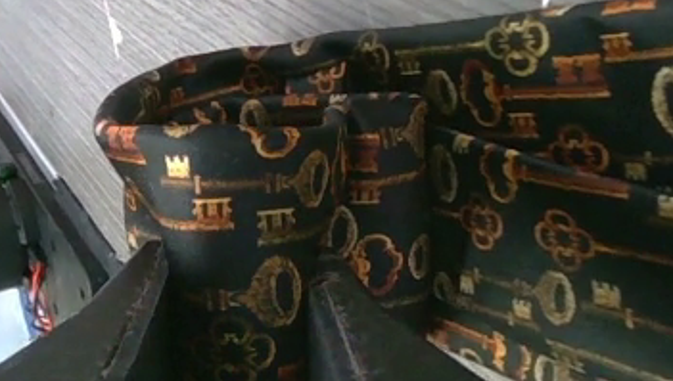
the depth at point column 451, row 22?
154 mm

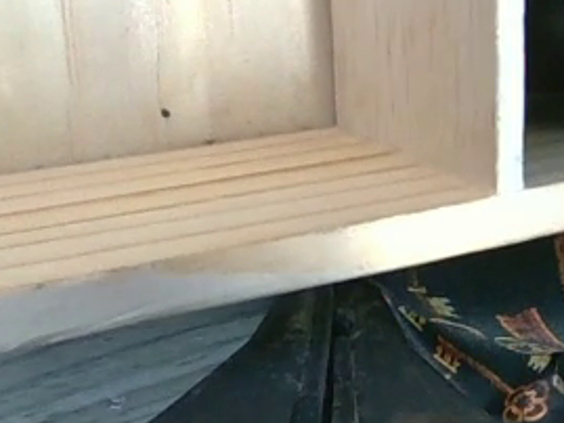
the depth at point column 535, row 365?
155 mm

